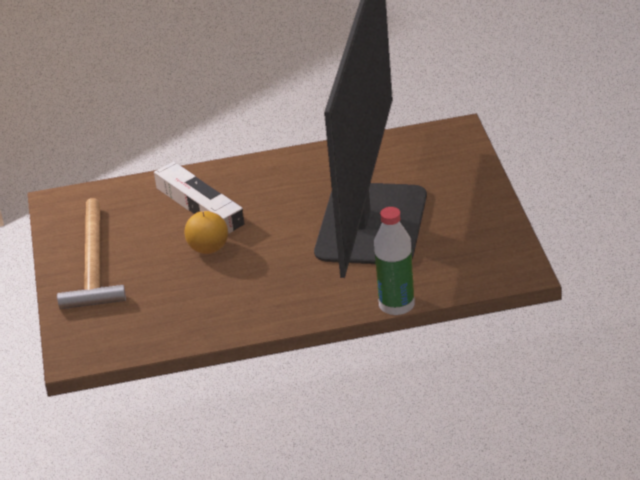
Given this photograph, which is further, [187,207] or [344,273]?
[187,207]

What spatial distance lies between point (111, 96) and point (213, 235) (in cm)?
173.8

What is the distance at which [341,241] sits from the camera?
2.64 meters

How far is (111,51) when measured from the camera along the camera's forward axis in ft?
15.44

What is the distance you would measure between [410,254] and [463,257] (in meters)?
0.18

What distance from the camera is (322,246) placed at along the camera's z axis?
2882 mm

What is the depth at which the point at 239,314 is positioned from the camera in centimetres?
277.4

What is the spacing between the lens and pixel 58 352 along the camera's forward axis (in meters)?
2.74

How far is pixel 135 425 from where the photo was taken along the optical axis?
3512 millimetres

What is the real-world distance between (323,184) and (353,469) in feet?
2.10

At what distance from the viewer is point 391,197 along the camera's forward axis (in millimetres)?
2976

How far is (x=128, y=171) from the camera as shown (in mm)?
4239

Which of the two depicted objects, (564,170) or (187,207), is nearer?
(187,207)

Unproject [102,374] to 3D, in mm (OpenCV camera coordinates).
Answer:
(-344, 213, 2690)

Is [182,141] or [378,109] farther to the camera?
[182,141]

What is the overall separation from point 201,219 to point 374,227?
0.973 ft

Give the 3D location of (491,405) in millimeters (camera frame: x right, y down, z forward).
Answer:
(350, 338, 3471)
